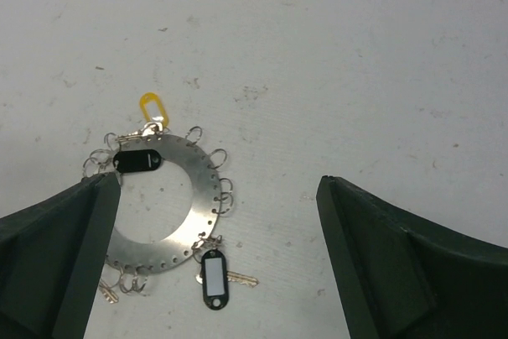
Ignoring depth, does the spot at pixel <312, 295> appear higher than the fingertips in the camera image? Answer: no
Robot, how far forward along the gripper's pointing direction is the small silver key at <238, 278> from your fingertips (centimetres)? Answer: 2.6 centimetres
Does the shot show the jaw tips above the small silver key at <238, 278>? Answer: yes
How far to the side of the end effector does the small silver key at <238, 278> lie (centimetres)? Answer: 1.5 centimetres to the right
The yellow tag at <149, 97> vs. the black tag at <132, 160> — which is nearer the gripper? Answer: the black tag
